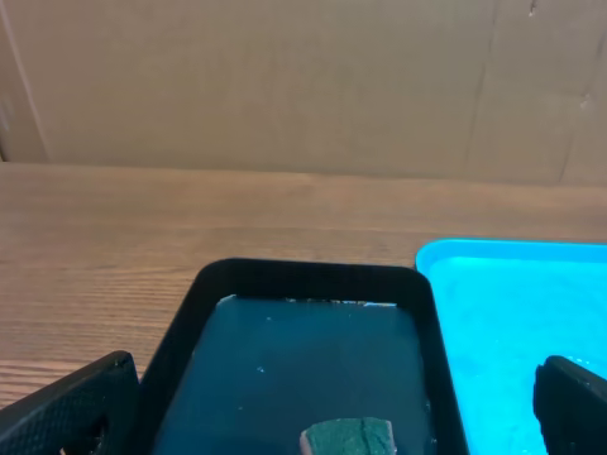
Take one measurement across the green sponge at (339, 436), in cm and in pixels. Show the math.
Actual size ≈ 5.0 cm
Endpoints: (301, 436), (391, 436)
Apparent size = 391 − 301 = 90 px
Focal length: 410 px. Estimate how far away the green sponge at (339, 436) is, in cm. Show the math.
Depth = focal length × actual size ÷ apparent size = 410 × 5.0 ÷ 90 = 22.8 cm
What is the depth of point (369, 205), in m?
0.527
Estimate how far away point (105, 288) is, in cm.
36.9
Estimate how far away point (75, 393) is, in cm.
7.2
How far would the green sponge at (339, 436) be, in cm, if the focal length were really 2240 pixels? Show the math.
Depth = focal length × actual size ÷ apparent size = 2240 × 5.0 ÷ 90 = 124.4 cm
